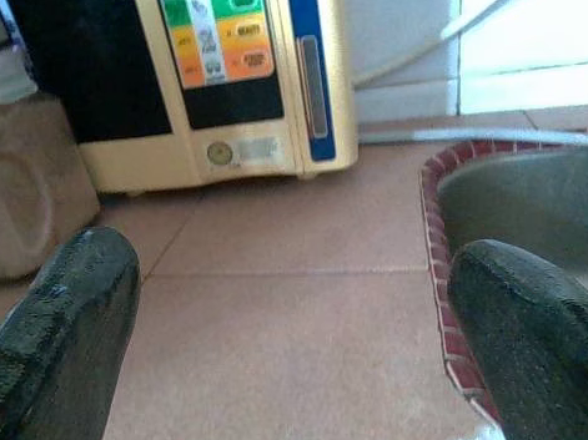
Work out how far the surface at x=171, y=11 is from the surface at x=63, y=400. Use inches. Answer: Straight line: 13.0 in.
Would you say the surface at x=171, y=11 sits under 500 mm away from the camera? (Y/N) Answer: Y
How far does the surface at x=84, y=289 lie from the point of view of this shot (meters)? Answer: About 0.074 m from the camera.
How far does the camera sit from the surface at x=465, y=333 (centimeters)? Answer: Approximately 10.0 cm.
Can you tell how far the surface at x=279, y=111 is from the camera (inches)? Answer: Its depth is about 14.7 in.
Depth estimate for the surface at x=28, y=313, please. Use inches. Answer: That's 2.6 in.
